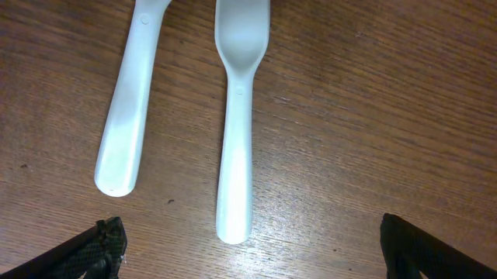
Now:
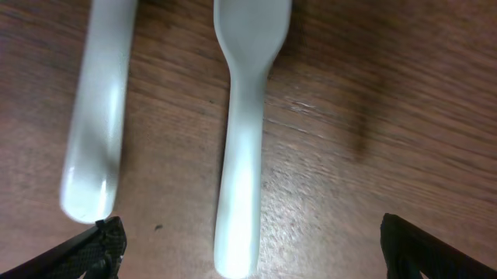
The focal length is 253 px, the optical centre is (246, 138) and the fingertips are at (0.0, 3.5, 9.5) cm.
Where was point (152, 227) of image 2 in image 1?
[166, 201]
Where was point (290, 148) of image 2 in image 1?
[273, 132]
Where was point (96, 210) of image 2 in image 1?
[122, 186]
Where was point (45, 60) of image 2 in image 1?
[89, 68]
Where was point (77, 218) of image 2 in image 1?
[105, 193]
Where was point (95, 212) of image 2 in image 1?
[120, 188]
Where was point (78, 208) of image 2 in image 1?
[107, 184]
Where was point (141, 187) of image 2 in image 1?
[158, 167]
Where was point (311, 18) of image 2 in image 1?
[284, 34]
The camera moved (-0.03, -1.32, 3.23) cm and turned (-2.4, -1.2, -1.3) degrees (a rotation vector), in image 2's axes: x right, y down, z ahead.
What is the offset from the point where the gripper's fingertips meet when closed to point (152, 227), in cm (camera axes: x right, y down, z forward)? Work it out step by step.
Same point in image 1: (166, 201)
Lens distortion: small
Corrected for the turn = (166, 201) rotated by (2.4, 1.2, 1.3) degrees = (171, 188)
Parallax in y = 188 - 227 = -39 px
Pixels from centre = 188 - 138 = 50 px
Depth = (focal length × move down - pixels from centre × move ahead) / parallax = (253 × (-1.32) - 50 × 3.23) / (-39) = (-333.96 - 161.5) / (-39) = -495.46 / (-39) = 12.7 cm
Right of the camera = (x - centre x) × depth / focal length = (152 - 246) × 12.7 / 253 = -4.7 cm
Down from the camera = (y - centre y) × depth / focal length = (227 - 138) × 12.7 / 253 = 4.5 cm
Offset = (right, down, depth) - fingertips = (-4.7, 4.5, 12.7) - (0.0, 3.5, 9.5) = (-4.7, 1.0, 3.2) cm
Is that point where the fingertips would close? no
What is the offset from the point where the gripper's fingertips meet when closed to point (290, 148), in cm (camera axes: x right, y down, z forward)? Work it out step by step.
Same point in image 1: (273, 132)
Lens distortion: small
Corrected for the turn = (273, 132) rotated by (2.4, 1.2, 1.3) degrees = (279, 122)
Parallax in y = 122 - 148 = -26 px
Pixels from centre = 122 - 138 = -16 px
Depth = (focal length × move down - pixels from centre × move ahead) / parallax = (253 × (-1.32) - (-16) × 3.23) / (-26) = (-333.96 - (-51.68)) / (-26) = -282.28 / (-26) = 10.9 cm
Right of the camera = (x - centre x) × depth / focal length = (290 - 246) × 10.9 / 253 = 1.9 cm
Down from the camera = (y - centre y) × depth / focal length = (148 - 138) × 10.9 / 253 = 0.4 cm
Offset = (right, down, depth) - fingertips = (1.9, 0.4, 10.9) - (0.0, 3.5, 9.5) = (1.9, -3.1, 1.4) cm
Is that point where the fingertips would close? no
